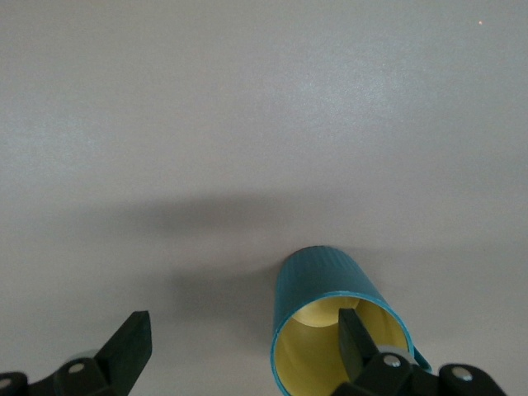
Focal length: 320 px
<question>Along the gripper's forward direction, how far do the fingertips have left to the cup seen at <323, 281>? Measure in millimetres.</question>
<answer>About 27mm.</answer>
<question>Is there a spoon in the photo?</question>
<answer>No, there isn't.</answer>
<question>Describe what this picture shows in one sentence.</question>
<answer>A blue cup with a yellow inside lies on its side on a plain pale grey surface, with one of the gripper's two black fingers reaching over its opening.</answer>
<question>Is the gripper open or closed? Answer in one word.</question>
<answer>Open</answer>
